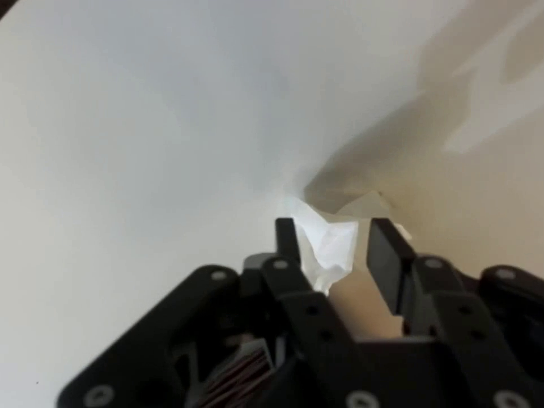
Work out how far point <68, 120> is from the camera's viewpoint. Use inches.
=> 7.5
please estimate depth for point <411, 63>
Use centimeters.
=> 19.9
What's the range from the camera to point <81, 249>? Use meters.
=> 0.213
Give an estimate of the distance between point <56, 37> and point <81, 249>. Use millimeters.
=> 103
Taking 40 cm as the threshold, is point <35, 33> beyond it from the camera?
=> no
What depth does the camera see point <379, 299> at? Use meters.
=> 0.242
